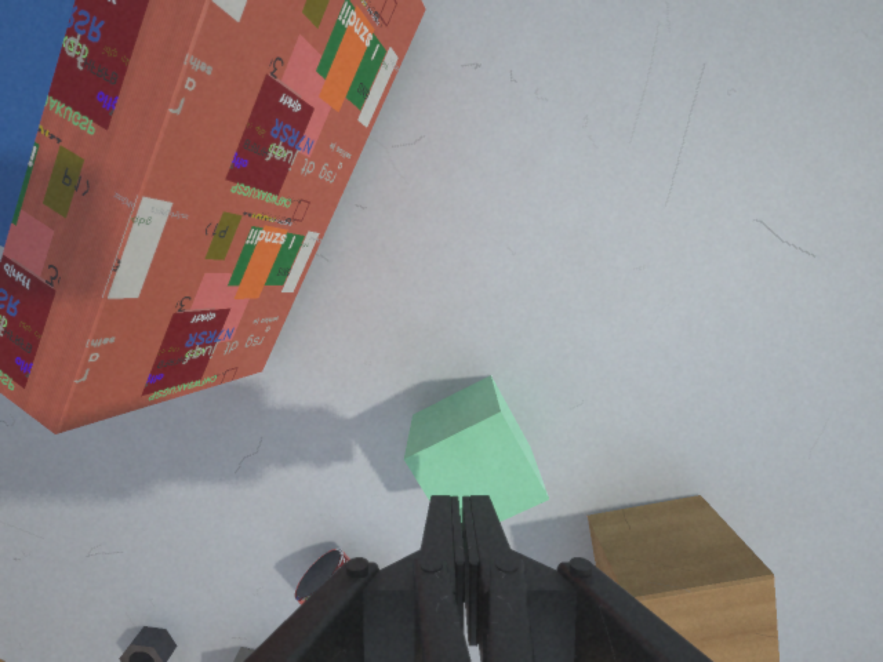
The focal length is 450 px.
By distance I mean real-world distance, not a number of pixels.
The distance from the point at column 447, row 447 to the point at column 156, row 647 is 18.7 centimeters.
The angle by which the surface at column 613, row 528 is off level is 90 deg.
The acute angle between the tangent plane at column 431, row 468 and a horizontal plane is 0 deg.
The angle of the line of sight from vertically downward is 13 deg.
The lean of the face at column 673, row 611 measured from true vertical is 90 deg.
